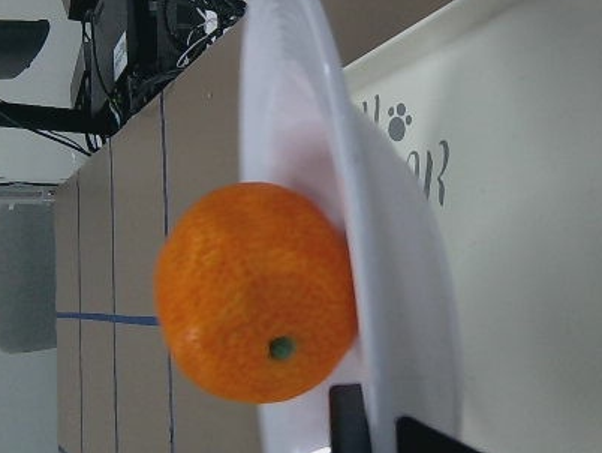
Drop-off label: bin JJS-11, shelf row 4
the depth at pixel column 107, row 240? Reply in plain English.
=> Roughly 37.2 inches from the viewpoint.
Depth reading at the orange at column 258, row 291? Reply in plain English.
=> 7.6 inches.
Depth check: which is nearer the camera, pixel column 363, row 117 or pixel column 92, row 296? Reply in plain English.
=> Pretty sure it's pixel column 363, row 117.
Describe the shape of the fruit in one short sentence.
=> The fruit is round and slightly flattened, like a squashed ball.
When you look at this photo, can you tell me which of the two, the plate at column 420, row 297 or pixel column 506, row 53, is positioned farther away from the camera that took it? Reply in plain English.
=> Pixel column 506, row 53 lies farther out.
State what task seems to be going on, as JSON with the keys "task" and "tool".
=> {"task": "handling a dish with a fruit in it", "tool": "gripper"}
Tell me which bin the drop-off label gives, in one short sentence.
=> The drop-off label gives bin JJS-11.
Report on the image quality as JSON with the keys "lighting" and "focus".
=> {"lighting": "even indoor light with no harsh shadows", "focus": "somewhat soft"}
